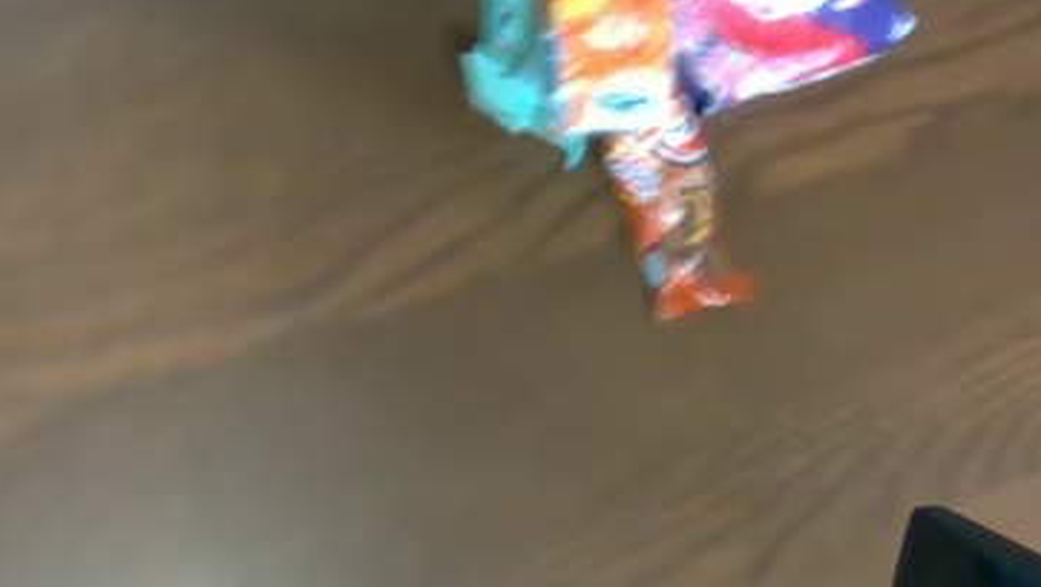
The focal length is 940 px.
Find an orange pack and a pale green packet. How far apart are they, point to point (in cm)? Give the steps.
Orange pack: at (611, 4), depth: about 43.0 cm
Pale green packet: at (507, 64), depth: about 45.9 cm
Offset across the image: about 4.9 cm
Depth offset = 45.9 - 43.0 = 2.9 cm
Straight-line distance = sqrt(offset across the image^2 + depth offset^2) = sqrt(4.9^2 + 2.9^2) = 5.7 cm
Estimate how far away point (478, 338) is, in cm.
46.5
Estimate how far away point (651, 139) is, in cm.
46.7
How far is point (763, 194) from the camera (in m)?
0.50
